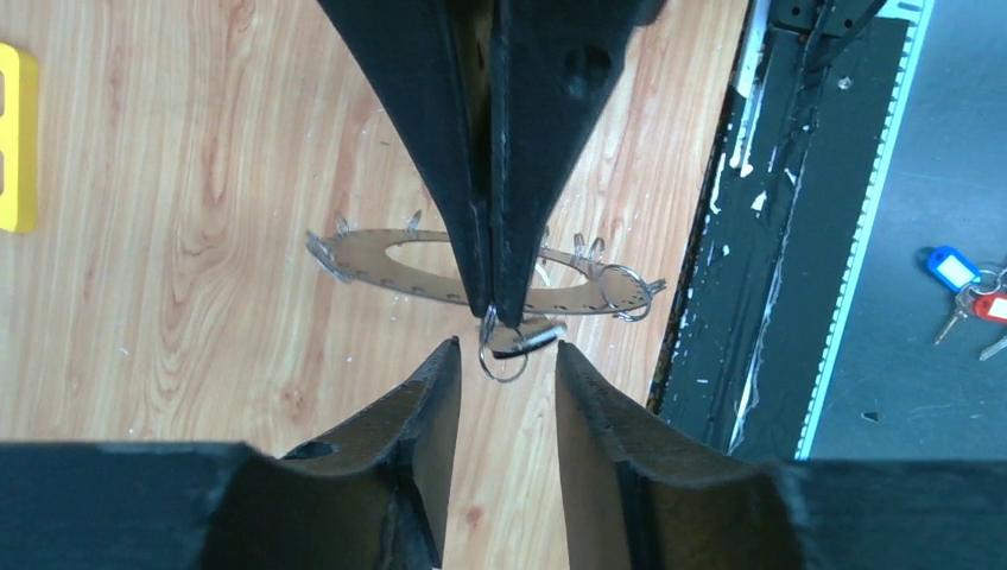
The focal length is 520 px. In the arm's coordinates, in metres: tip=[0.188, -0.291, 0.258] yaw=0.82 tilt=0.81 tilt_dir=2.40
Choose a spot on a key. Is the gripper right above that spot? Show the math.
Key: pixel (949, 266)
Where the gripper would land: (513, 287)
Offset right in the picture ≈ 0.340 m
Offset up in the picture ≈ 0.020 m
Picture right, in the arm's axes = (cos(yaw), sin(yaw)) = (cos(0.82), sin(0.82)) = (0.682, 0.731)
Picture up, in the arm's axes = (-sin(yaw), cos(yaw)) = (-0.731, 0.682)
Move = offset right × picture right + offset up × picture up = 0.340 × (0.682, 0.731) + 0.020 × (-0.731, 0.682) = (0.217, 0.262) m
New position = tip + move = (0.188, -0.291) + (0.217, 0.262) = (0.405, -0.029) m
Length of the move = √(0.217² + 0.262²) = 0.340 m
Lined up (within 0.02 m)? 0.340 ≥ 0.02, so no
